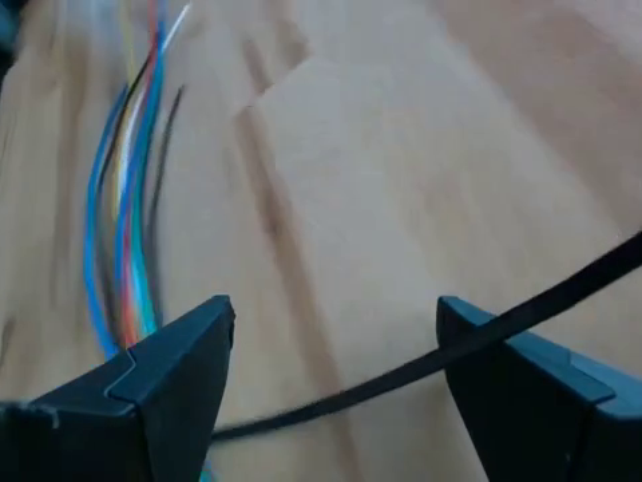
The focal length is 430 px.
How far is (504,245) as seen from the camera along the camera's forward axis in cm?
11.5

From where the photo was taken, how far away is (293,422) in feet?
0.41

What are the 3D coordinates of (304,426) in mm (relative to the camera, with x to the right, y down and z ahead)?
(-5, 53, 124)

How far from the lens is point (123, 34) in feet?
0.96

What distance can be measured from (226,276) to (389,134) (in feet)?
0.25

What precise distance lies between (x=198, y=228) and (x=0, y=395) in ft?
0.47

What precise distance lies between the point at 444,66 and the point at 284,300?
9.4cm

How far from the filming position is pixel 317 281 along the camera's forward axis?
14.0 cm

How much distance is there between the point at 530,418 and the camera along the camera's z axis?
0.236 ft

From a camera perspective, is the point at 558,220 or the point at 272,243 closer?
the point at 558,220

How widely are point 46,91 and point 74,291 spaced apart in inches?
8.23

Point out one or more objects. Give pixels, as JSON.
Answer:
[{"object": "cables", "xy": [130, 201]}]

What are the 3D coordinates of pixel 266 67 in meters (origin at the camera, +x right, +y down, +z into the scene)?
(-0.025, -0.078, 0.195)

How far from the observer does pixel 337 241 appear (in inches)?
5.57

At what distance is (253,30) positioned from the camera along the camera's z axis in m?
0.21

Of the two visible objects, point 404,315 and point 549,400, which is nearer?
point 549,400

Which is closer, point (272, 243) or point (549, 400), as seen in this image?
point (549, 400)

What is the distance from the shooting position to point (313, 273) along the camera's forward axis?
14.2 cm
